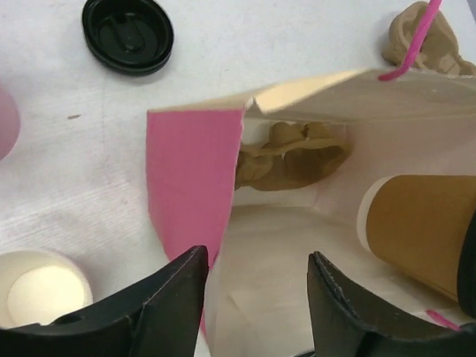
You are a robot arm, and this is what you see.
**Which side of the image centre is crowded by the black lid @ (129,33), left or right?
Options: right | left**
left

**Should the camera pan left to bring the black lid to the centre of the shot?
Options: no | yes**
yes

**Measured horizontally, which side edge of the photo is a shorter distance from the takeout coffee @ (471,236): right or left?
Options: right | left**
right

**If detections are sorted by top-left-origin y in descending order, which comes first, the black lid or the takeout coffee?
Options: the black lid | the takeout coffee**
the takeout coffee

